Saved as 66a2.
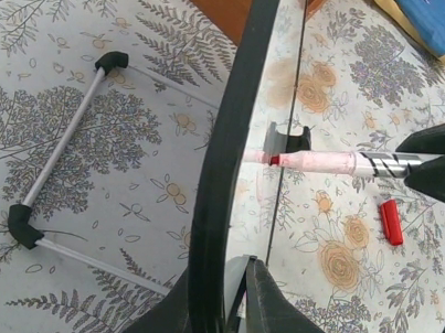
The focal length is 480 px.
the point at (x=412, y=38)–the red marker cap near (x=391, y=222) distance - 32 cm
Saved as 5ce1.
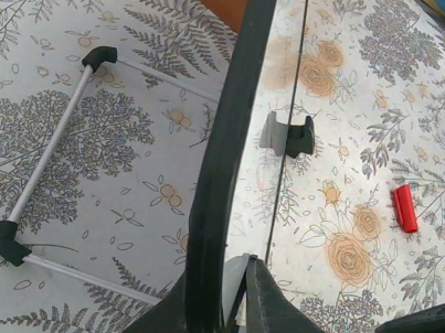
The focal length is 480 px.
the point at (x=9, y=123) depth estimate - 28 cm
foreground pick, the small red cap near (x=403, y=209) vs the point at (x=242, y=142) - the point at (x=242, y=142)
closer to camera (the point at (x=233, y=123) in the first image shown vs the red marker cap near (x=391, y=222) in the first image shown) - the point at (x=233, y=123) in the first image shown
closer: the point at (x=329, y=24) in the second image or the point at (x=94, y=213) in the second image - the point at (x=94, y=213) in the second image
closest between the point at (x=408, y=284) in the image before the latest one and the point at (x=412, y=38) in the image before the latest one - the point at (x=408, y=284) in the image before the latest one
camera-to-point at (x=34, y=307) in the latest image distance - 24 cm
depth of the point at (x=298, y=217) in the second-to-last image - 36 cm
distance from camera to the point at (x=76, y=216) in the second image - 27 cm
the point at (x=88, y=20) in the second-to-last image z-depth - 35 cm
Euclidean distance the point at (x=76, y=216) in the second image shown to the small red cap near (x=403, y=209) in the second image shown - 26 cm
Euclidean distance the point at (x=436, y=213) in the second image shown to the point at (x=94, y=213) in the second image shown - 30 cm
